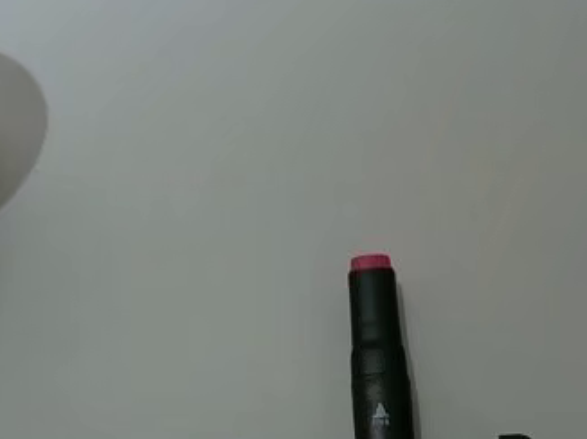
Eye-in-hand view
- From the camera, how far is point x=546, y=9 in meters? Just the number.
= 0.262
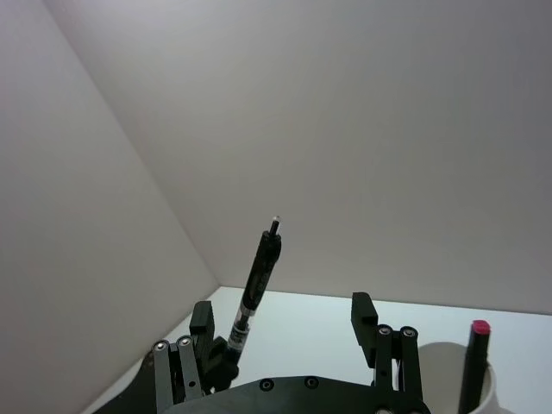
- From the camera, how far is point x=56, y=89 in meters? Just the number.
= 0.752
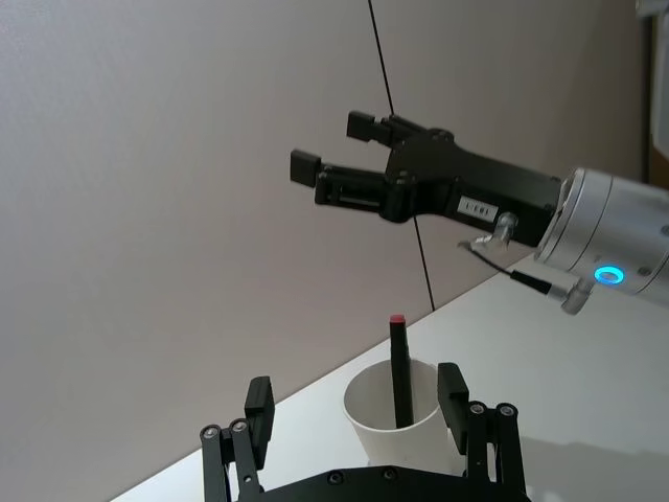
- From the camera, how far is point x=183, y=293 in meters? Just the number.
= 0.438
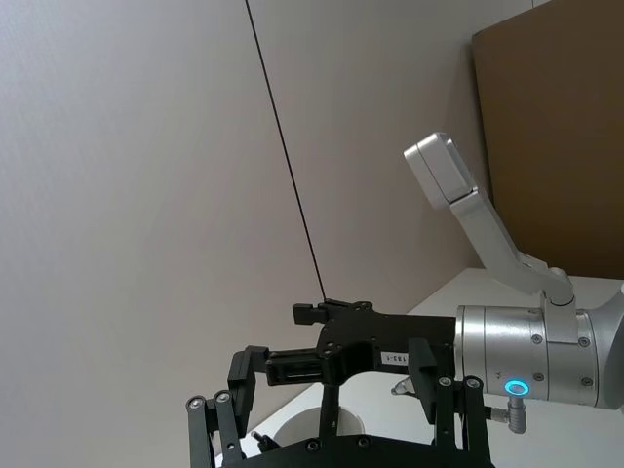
- From the camera, how far is point x=609, y=181 in meters? Just the number.
= 0.722
